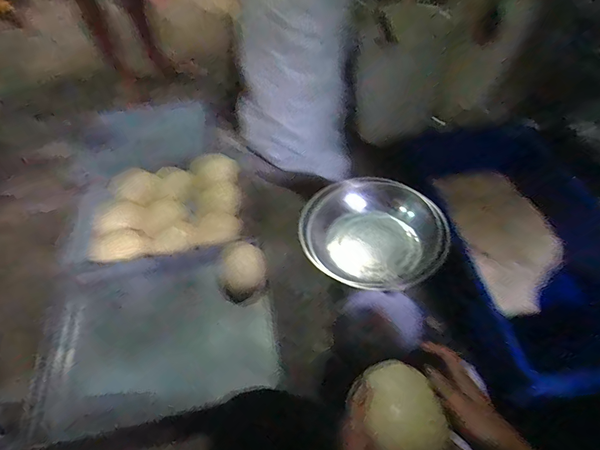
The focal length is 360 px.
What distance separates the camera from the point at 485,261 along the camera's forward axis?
787 millimetres

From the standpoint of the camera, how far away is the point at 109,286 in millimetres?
922

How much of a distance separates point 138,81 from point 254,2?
2.969ft

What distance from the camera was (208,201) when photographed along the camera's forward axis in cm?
106.6

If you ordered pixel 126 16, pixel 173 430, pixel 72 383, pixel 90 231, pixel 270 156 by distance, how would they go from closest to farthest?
pixel 173 430
pixel 72 383
pixel 90 231
pixel 270 156
pixel 126 16

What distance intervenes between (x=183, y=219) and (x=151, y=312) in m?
0.290

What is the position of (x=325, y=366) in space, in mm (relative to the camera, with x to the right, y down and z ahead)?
(54, 297, 749)

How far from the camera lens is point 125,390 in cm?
78.2

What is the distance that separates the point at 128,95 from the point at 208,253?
1.056 meters

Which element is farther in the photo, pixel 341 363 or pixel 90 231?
pixel 90 231

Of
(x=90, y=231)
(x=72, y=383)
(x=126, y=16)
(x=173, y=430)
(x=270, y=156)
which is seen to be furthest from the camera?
(x=126, y=16)

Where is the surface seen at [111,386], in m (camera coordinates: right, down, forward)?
(-0.414, 0.354, 0.786)

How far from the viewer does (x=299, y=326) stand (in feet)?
2.613

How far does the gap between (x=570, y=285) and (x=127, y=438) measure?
945mm

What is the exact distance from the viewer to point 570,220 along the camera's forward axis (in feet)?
3.124

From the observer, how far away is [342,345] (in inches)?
29.53

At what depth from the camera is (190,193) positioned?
44.19 inches

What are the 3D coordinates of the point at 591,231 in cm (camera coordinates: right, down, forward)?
(76.4, 1.7, 94.1)

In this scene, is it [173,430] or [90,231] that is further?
[90,231]

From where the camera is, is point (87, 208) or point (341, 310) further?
point (87, 208)

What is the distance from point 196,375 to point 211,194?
1.698ft

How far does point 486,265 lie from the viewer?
791 mm

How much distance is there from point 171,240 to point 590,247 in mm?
1164
